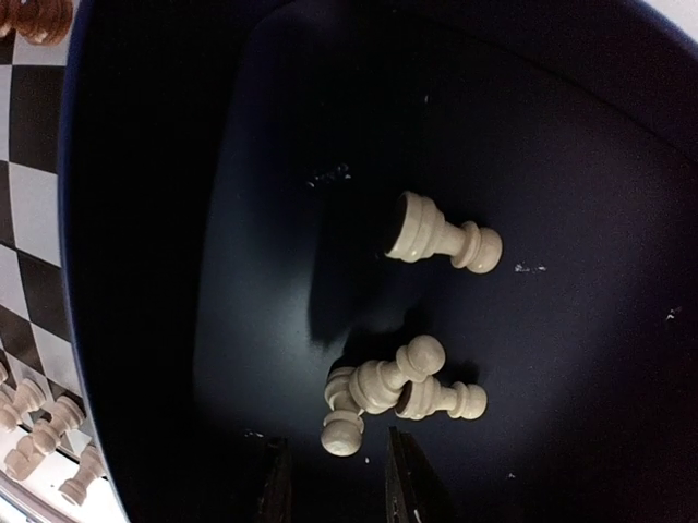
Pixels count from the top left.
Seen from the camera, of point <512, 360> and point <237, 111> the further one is point <512, 360>.
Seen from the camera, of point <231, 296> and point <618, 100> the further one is point <231, 296>.
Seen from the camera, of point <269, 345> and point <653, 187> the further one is point <269, 345>.
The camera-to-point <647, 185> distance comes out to 79 millimeters.
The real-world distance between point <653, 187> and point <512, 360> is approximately 68 millimeters.
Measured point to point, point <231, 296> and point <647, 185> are 126 millimeters apart.
